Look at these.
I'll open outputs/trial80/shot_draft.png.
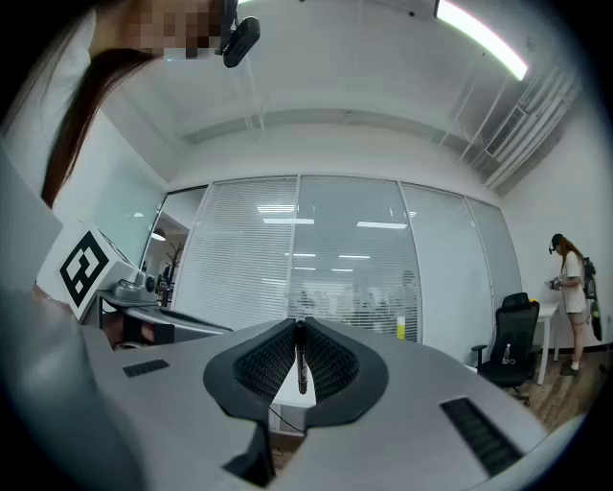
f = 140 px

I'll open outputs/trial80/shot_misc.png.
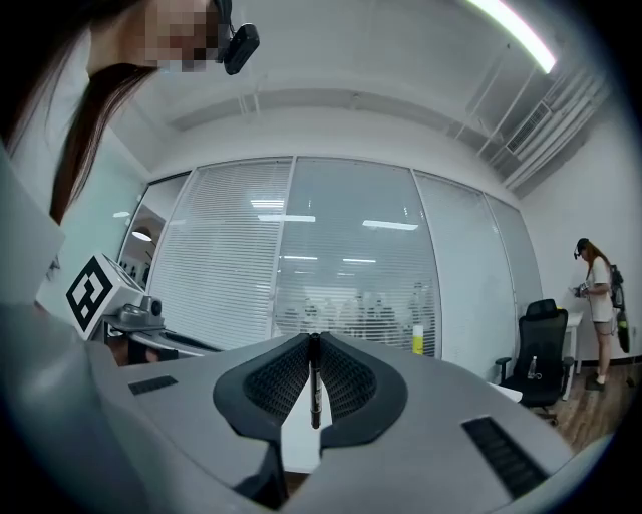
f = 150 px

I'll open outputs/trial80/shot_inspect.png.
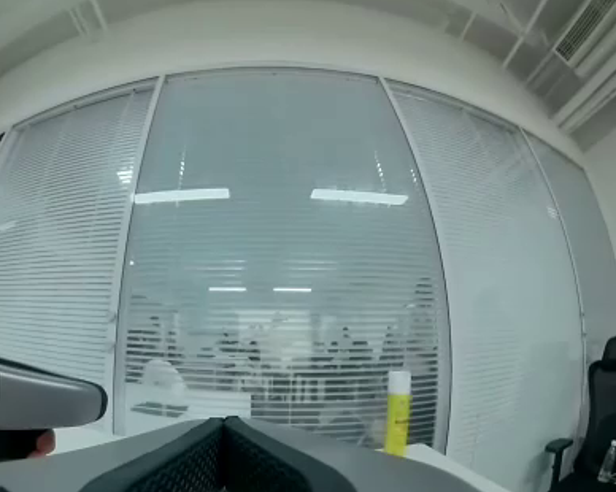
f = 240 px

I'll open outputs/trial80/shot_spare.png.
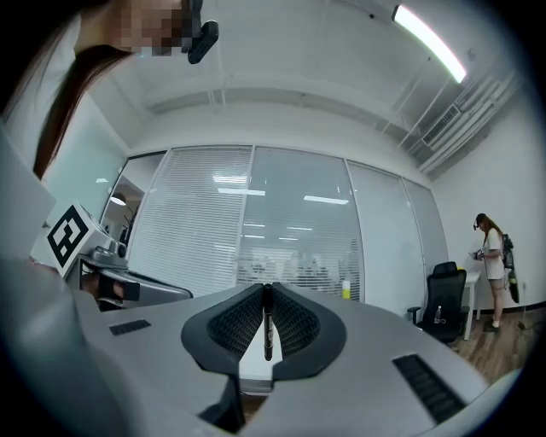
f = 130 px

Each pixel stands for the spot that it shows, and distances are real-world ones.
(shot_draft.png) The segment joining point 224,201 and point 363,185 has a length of 1.45 m.
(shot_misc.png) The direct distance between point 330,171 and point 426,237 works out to 0.91 m.
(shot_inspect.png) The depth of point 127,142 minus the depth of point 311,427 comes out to 0.24 m.
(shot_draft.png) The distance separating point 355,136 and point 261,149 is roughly 1.25 m.
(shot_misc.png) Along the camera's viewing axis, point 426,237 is 0.97 m out.
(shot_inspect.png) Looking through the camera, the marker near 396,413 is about 0.51 m away.
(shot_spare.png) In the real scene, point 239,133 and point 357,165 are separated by 1.48 m, point to point.
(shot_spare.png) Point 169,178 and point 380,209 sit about 2.28 m from each other.
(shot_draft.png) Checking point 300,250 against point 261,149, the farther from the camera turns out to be point 261,149.
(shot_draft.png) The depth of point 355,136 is 1.62 m.
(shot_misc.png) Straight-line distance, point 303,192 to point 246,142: 0.96 m.
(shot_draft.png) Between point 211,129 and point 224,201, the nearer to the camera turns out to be point 224,201.
